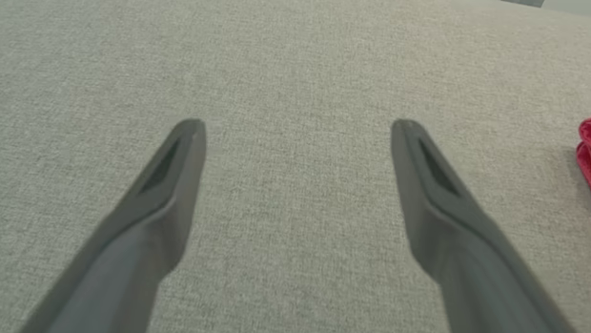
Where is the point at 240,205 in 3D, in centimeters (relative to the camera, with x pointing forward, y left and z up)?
(22.8, 2.7, -1.9)

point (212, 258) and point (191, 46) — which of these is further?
point (191, 46)

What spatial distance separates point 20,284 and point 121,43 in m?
0.178

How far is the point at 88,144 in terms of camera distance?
24.2 cm

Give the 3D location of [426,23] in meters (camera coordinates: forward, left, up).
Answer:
(0.384, -0.111, 0.121)

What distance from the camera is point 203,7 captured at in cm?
36.1

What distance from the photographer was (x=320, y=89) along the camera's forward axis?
29.5 centimetres

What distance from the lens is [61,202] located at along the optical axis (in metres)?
0.217

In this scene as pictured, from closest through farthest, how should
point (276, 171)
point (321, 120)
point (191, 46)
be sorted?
point (276, 171) → point (321, 120) → point (191, 46)

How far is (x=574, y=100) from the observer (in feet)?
1.059

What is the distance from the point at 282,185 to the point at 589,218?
162 millimetres

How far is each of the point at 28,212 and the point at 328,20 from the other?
10.07 inches

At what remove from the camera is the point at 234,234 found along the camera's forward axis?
21.8 centimetres

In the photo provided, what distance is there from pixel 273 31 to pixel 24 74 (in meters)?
0.172

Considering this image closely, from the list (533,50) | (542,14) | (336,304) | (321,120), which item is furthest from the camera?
(542,14)

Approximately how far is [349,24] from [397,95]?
3.81 inches

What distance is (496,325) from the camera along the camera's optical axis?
67mm

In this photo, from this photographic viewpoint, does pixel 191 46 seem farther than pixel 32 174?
Yes

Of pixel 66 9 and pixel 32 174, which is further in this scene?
pixel 66 9

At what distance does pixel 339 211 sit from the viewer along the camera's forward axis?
233mm

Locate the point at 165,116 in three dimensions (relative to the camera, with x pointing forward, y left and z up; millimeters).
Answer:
(262, 74, 28)

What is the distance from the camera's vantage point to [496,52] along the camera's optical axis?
362 millimetres

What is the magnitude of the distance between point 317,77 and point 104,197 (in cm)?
15.3
